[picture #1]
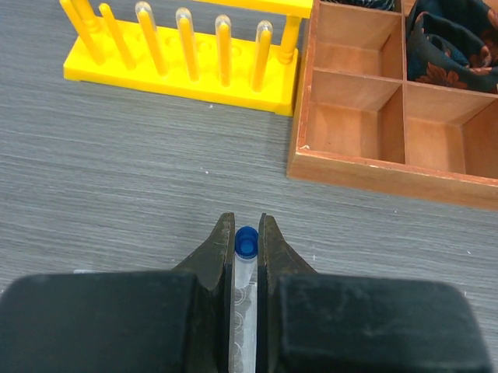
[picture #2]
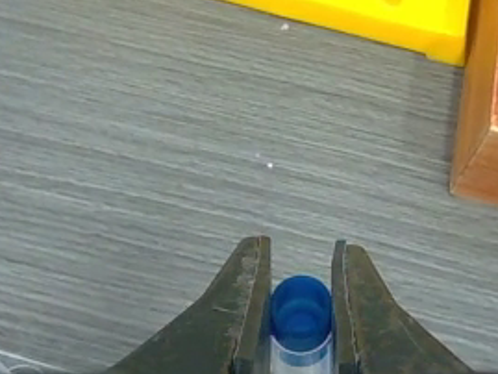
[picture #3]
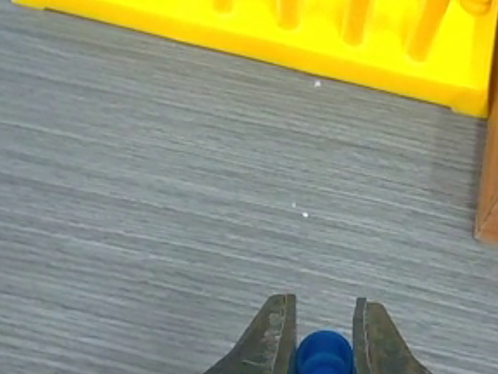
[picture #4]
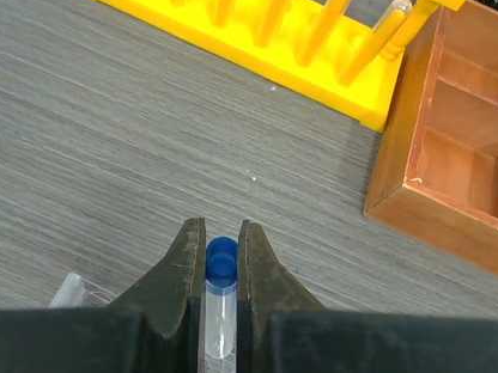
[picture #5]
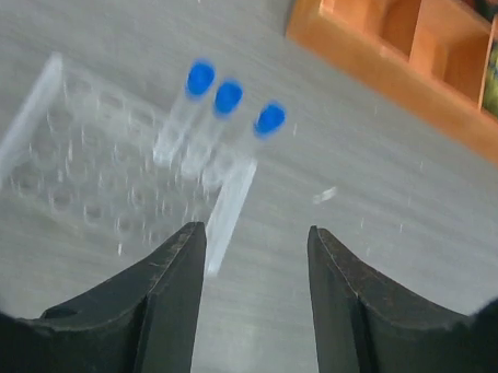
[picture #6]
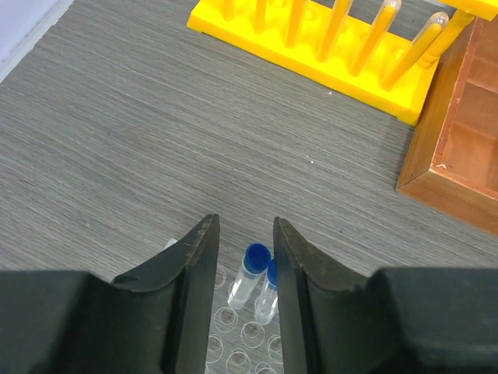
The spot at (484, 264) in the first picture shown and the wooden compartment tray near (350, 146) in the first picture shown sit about 151 mm from each other.
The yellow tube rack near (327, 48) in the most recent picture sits 255 mm from the camera.
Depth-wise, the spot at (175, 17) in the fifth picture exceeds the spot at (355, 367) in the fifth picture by 225 mm.
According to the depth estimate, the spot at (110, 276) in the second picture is 261 mm from the camera.
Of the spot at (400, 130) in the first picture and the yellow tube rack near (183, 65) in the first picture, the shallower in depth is the spot at (400, 130) in the first picture.
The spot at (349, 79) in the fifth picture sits 361 mm from the camera.
